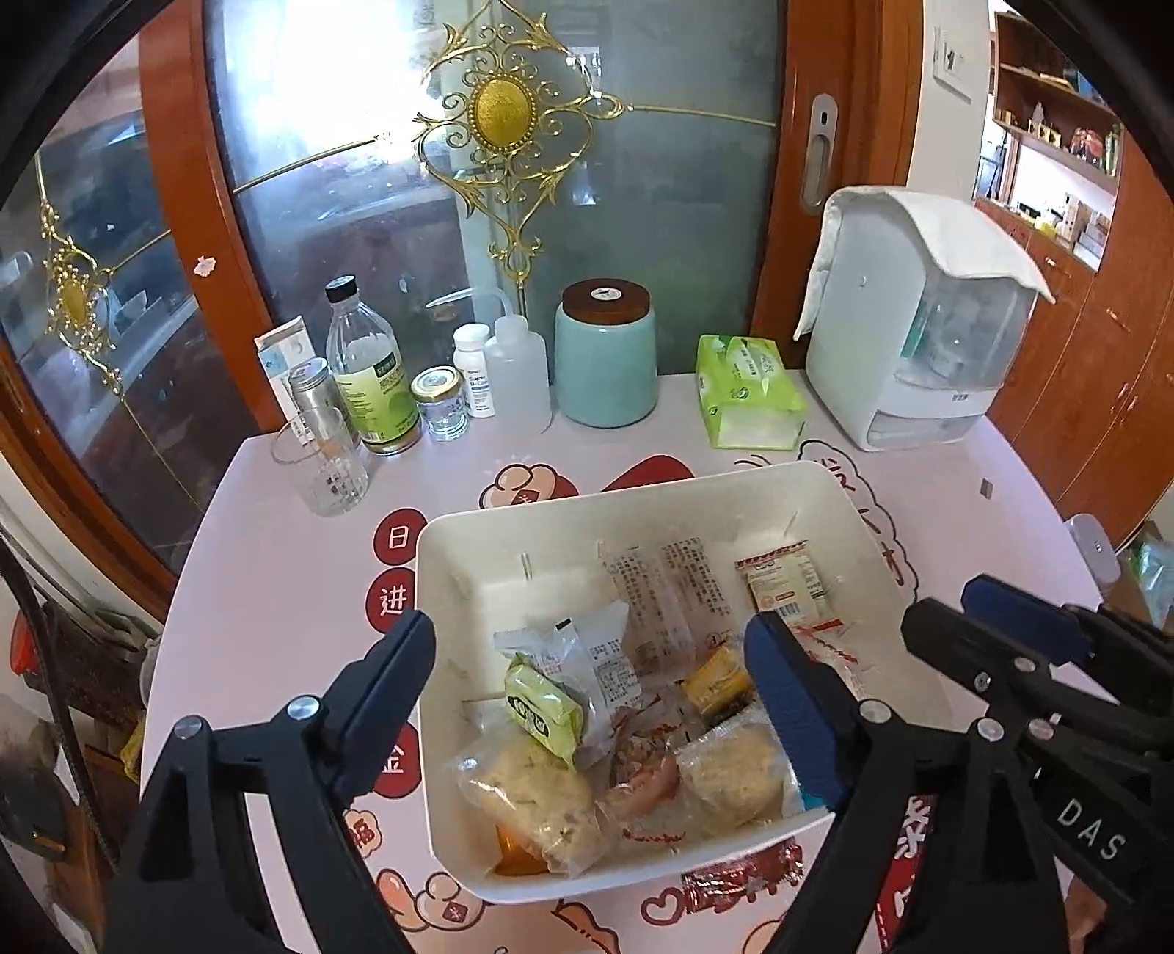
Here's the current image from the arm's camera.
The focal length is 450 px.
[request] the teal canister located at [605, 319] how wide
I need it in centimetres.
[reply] 10.1 centimetres
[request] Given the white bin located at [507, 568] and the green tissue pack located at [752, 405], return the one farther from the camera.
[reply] The green tissue pack
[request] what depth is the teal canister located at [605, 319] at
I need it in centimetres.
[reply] 39.8 centimetres
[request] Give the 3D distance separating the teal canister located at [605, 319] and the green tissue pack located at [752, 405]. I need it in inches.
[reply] 6.5 inches
